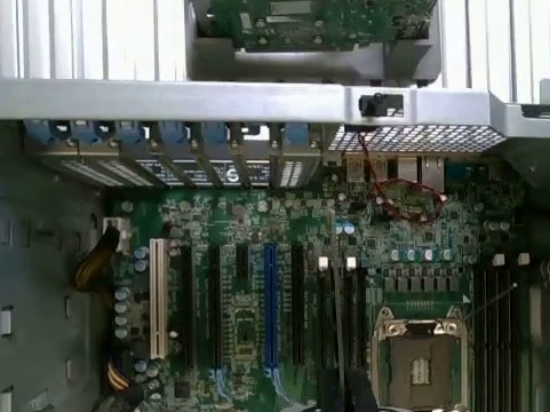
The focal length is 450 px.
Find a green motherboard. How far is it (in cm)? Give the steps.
Location: (247, 345)
Opposite edges: (114, 320), (472, 280)
Span in pixels = sqrt((472 - 114)^2 + (320 - 280)^2) = 360 px
True span: about 27.7 cm
Distance from the camera = focal length * true span / span in pixels = 450 * 27.7 / 360 = 34.6 cm
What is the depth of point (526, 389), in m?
0.36
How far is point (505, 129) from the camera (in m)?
0.22
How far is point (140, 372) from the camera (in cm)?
33.3
